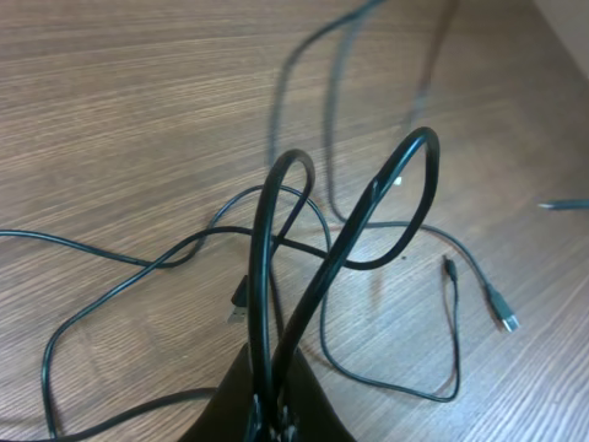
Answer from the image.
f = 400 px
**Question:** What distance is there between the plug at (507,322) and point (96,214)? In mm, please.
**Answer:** 397 mm

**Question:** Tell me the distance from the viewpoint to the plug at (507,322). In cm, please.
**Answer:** 41.4 cm

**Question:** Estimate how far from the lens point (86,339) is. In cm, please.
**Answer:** 23.0 cm

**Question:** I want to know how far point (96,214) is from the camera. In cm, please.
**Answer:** 25.9 cm

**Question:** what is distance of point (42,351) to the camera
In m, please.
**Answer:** 0.218 m

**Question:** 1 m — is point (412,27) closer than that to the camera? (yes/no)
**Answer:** Yes

